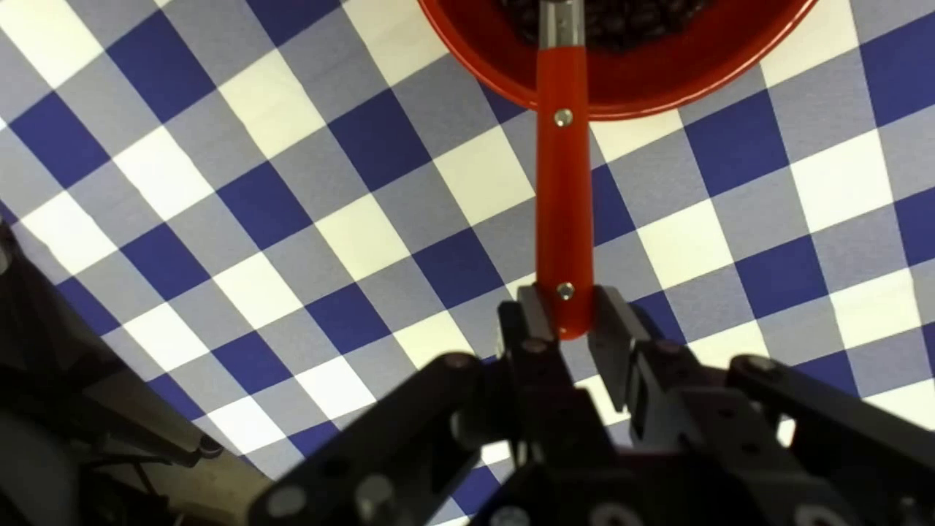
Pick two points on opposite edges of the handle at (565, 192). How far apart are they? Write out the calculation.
Actual span ≈ 1.7 cm
Opposite edges: (536, 192), (591, 192)
Span in the image = 591 − 536 = 55 px
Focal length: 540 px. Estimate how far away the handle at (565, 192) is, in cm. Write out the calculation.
Depth = focal length × actual span ÷ span in the image = 540 × 1.7 ÷ 55 = 16.7 cm
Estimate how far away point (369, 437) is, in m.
0.095
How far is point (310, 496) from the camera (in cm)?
8.2
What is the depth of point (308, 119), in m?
0.285
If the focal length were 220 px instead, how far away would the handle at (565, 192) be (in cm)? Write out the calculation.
Depth = focal length × actual span ÷ span in the image = 220 × 1.7 ÷ 55 = 6.8 cm
